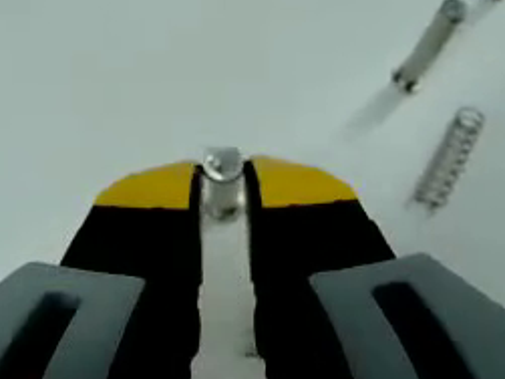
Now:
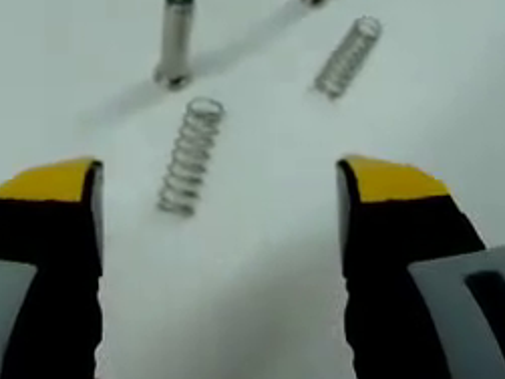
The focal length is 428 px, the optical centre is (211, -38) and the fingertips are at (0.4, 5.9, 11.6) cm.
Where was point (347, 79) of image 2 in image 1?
[447, 186]
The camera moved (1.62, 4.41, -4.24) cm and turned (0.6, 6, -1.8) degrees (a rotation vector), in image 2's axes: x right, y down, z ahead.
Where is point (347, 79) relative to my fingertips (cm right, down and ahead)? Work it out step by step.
In image 1: (447, 186)
Lens distortion: too large to triangulate
Depth by eye ≈ 20.1 cm
Right of the camera ≈ 6.8 cm
Down from the camera ≈ 5.8 cm
Offset = (right, down, depth) − fingertips = (6.8, 5.8, 20.1) − (0.4, 5.9, 11.6) = (6.4, -0.1, 8.5) cm
Between the fingers? no
